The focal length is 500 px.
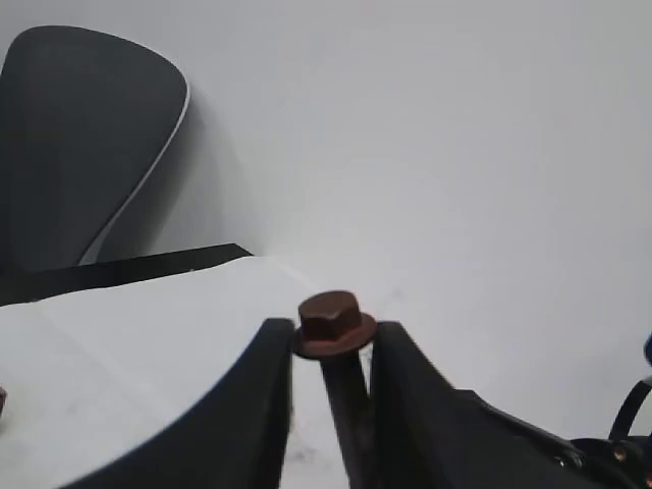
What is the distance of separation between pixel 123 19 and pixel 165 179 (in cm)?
31.6

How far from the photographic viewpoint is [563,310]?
0.632 metres

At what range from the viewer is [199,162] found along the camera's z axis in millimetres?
923

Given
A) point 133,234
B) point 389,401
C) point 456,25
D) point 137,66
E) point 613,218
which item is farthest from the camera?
point 133,234

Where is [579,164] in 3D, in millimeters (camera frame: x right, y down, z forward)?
(301, -70, 606)

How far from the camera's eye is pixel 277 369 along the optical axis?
0.092 m

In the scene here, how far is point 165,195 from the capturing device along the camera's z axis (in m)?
0.977

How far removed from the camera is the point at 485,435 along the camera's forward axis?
72mm

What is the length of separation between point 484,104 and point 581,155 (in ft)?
0.438

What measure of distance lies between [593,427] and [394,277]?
0.310 m

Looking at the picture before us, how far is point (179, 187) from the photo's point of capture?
3.137 feet

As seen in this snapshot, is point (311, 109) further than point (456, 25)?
Yes

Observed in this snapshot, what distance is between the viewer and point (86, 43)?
967 millimetres

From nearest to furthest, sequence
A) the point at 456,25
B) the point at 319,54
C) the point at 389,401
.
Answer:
the point at 389,401 < the point at 456,25 < the point at 319,54

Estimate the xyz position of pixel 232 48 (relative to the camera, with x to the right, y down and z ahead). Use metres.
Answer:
(-0.159, -0.295, 0.855)

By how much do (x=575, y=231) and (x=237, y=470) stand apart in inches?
25.07

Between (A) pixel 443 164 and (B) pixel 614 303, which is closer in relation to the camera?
(B) pixel 614 303

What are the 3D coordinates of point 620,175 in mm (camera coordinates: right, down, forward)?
(339, -54, 585)

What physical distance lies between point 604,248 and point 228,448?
63.4 centimetres

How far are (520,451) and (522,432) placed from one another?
0.165 meters

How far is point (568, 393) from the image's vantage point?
25.08 inches

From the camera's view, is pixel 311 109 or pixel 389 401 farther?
pixel 311 109

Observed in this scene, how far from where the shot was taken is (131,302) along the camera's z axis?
594 millimetres
